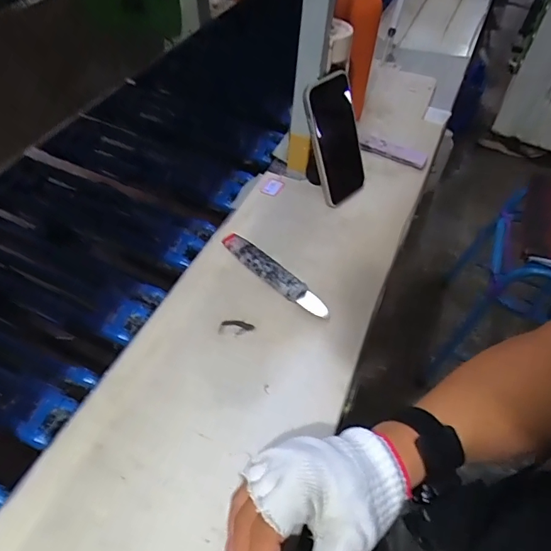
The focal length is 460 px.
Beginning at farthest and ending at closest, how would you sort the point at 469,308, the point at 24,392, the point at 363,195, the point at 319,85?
1. the point at 469,308
2. the point at 363,195
3. the point at 319,85
4. the point at 24,392

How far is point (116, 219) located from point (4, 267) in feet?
0.59

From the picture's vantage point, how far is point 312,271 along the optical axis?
56.2 centimetres

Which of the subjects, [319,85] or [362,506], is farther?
[319,85]

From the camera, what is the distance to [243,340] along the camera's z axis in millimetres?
498

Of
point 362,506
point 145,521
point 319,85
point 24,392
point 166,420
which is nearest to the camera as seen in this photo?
point 362,506

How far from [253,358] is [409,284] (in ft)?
3.45

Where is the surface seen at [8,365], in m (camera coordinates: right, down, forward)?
(-0.309, 0.104, 0.534)

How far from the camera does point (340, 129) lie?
24.62 inches

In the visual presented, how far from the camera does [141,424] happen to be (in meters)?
0.43

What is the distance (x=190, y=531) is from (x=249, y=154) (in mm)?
636

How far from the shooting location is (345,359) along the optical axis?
1.590 ft

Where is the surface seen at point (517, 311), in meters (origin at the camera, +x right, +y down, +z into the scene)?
(0.551, 0.082, 1.049)

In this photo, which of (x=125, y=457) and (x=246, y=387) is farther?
(x=246, y=387)

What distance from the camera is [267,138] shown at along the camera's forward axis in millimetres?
882

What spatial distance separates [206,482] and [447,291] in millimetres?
1182

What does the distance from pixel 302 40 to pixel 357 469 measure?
0.47m

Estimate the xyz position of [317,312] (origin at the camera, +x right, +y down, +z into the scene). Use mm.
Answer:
(48, 41, 517)

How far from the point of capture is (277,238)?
0.58 metres

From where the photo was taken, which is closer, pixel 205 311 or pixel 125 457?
pixel 125 457

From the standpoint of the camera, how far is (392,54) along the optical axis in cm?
100.1

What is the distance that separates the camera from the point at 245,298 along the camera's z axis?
1.741 feet

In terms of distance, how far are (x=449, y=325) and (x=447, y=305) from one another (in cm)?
6.3
